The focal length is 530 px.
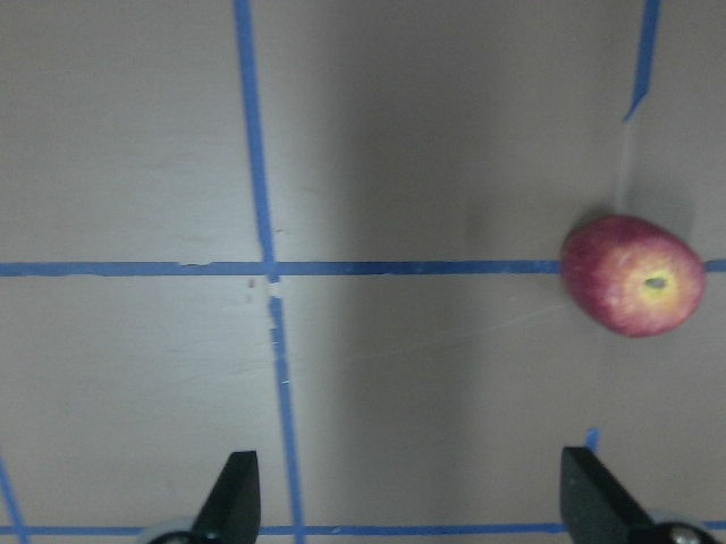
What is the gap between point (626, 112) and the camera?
334 mm

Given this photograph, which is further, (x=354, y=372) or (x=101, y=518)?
(x=101, y=518)

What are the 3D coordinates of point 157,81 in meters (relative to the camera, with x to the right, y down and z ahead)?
(-0.130, -0.120, 0.326)

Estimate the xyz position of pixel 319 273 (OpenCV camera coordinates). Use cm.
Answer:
(-3.3, 0.0, 37.0)

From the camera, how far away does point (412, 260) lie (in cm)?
36.7

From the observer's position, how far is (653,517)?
44.6cm

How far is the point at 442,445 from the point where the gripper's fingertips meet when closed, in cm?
27.6

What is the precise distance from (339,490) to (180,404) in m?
0.147

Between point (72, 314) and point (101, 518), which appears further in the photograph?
point (101, 518)

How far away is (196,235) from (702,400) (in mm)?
400

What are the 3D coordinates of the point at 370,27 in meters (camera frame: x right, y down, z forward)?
(0.003, -0.148, 0.316)

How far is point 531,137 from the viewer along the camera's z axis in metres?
0.339

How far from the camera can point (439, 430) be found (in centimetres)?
41.5

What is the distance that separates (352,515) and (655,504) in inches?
10.05

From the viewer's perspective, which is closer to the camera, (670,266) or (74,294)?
(670,266)

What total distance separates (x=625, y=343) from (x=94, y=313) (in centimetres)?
38.9

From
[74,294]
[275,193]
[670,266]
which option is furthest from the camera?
[74,294]

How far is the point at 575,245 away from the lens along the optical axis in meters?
0.338

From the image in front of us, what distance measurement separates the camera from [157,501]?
0.440 m

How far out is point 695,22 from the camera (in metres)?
0.316

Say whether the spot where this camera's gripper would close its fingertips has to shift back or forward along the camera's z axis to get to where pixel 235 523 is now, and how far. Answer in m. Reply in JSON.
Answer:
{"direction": "back", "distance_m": 0.038}

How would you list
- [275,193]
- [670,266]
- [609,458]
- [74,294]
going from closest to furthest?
1. [670,266]
2. [275,193]
3. [74,294]
4. [609,458]

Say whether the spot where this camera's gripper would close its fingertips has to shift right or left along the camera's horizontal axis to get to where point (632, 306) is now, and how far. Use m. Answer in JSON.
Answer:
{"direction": "right", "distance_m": 0.145}

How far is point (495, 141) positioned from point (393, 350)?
0.164 m

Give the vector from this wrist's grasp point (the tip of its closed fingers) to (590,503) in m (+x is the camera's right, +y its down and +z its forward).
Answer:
(0.041, -0.002, -0.034)

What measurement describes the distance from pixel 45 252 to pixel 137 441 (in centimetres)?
16.3

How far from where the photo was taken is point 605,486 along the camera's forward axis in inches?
4.80
